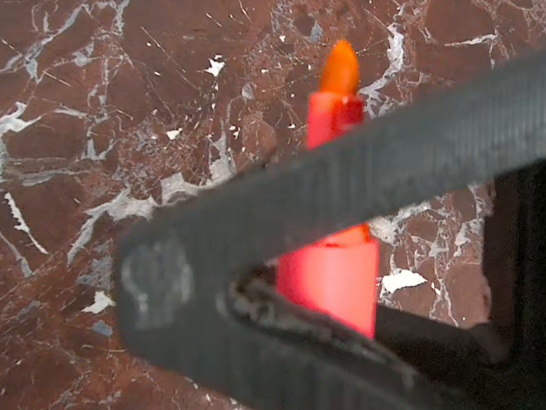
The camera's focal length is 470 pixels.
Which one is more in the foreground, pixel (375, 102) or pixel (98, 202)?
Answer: Pixel (98, 202)
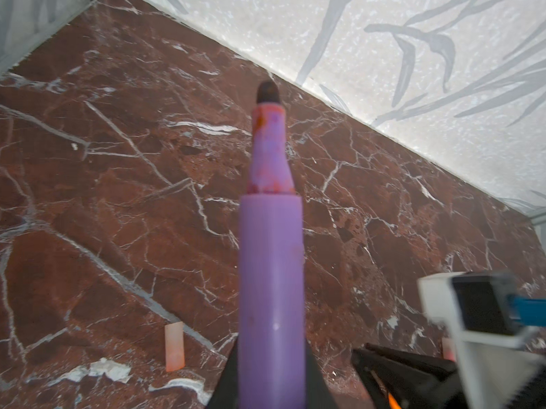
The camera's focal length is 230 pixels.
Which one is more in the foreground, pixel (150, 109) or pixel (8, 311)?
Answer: Pixel (8, 311)
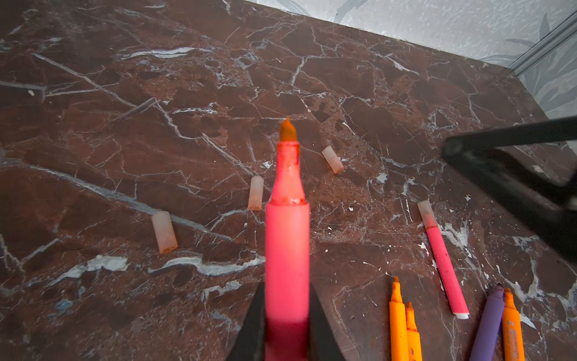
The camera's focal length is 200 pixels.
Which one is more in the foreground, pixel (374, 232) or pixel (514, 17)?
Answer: Pixel (374, 232)
